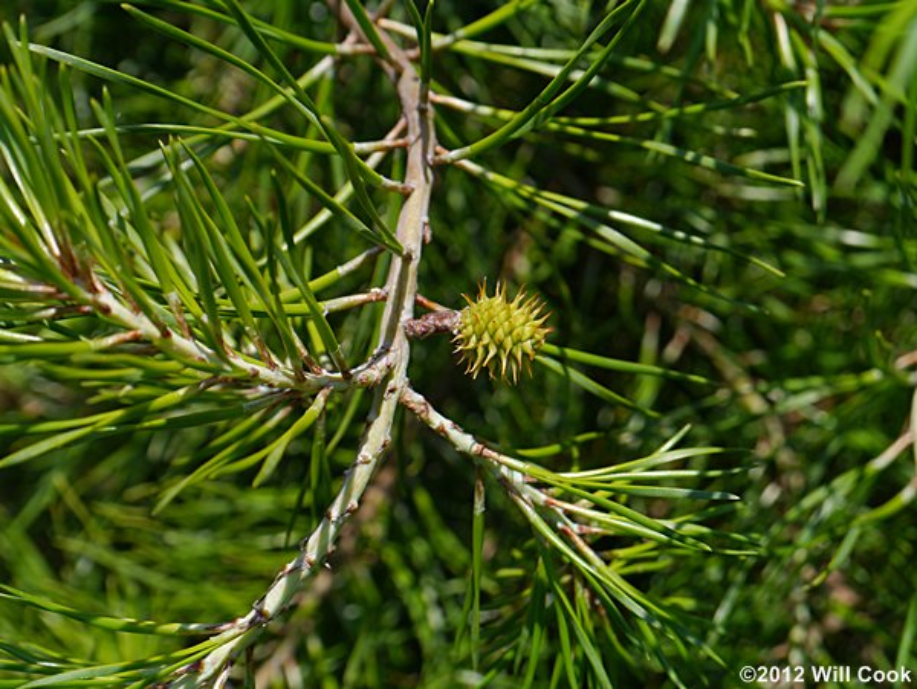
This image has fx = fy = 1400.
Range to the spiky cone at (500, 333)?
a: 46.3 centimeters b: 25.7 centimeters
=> b
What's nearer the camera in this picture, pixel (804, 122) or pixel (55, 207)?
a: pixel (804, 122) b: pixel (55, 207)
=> b
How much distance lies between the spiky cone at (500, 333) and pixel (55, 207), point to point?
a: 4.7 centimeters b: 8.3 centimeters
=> b
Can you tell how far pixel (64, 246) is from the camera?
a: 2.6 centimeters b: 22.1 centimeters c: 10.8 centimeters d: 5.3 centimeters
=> b
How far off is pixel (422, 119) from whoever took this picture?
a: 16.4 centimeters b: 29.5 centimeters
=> b
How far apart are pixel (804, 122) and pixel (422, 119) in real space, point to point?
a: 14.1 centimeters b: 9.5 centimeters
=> b
